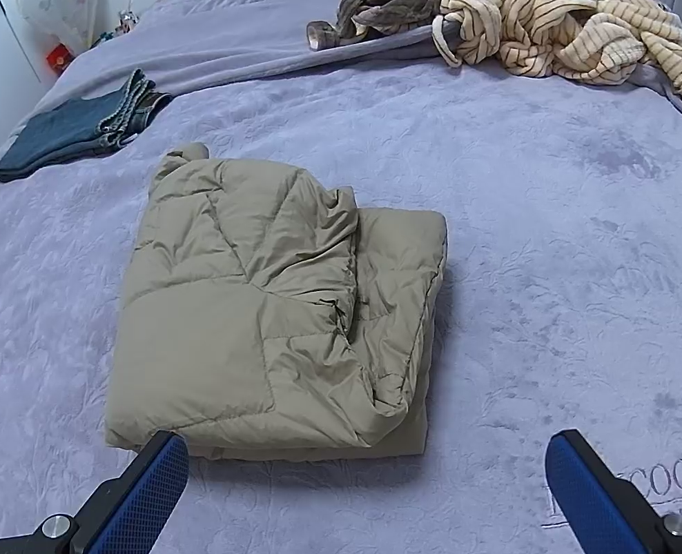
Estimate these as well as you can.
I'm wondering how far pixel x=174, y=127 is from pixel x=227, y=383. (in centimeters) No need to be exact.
about 61 centimeters
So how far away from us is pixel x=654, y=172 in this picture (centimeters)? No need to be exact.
about 49 centimeters
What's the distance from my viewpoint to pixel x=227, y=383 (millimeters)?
about 281 millimeters
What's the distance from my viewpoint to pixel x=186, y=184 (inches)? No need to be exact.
about 17 inches
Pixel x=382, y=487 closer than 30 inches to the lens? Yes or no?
yes
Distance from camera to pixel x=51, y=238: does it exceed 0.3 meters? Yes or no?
yes
